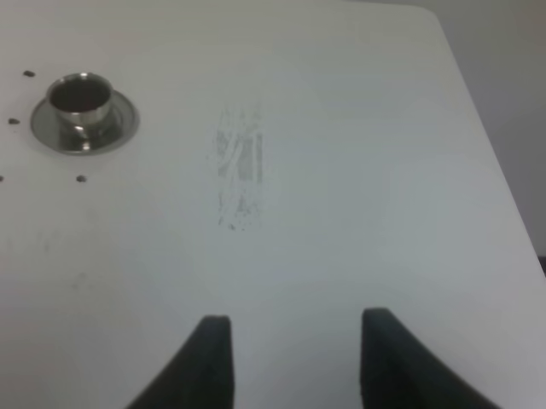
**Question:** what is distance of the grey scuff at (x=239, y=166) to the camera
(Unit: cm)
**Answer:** 48

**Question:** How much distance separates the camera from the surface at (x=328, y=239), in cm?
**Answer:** 44

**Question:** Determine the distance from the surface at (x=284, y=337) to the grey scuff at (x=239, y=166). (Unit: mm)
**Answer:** 176

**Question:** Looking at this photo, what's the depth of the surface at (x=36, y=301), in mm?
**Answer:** 377

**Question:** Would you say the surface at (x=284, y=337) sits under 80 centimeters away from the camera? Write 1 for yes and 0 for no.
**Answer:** 1

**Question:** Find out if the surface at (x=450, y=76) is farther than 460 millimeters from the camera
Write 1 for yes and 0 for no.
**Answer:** 1

